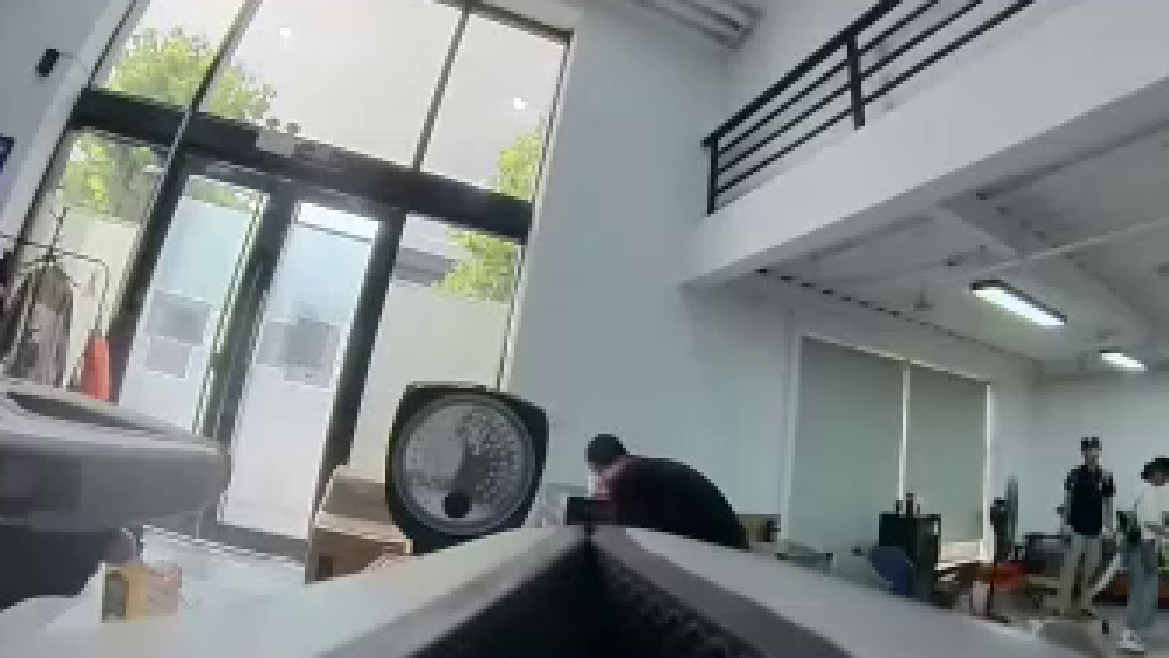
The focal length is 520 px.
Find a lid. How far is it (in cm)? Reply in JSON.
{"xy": [463, 467], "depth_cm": 81.8}
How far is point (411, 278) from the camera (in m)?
3.525
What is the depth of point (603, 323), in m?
3.645
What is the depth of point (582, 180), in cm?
384.6
